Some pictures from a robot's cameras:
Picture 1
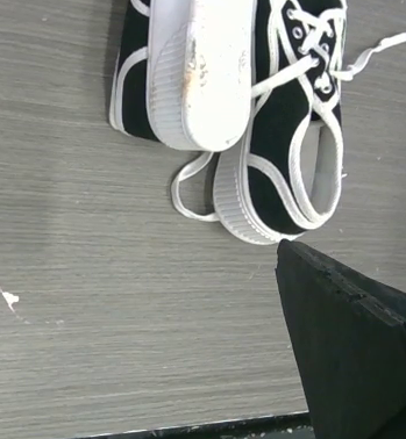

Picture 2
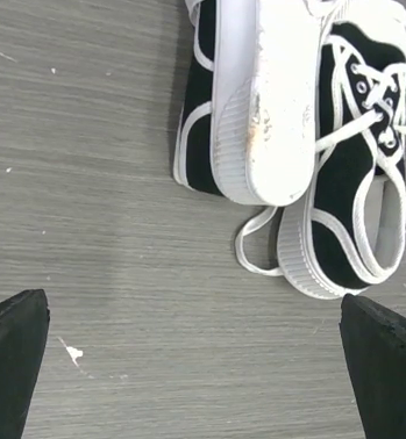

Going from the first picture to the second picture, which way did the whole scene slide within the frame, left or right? Right.
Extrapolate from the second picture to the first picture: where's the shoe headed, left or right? Left.
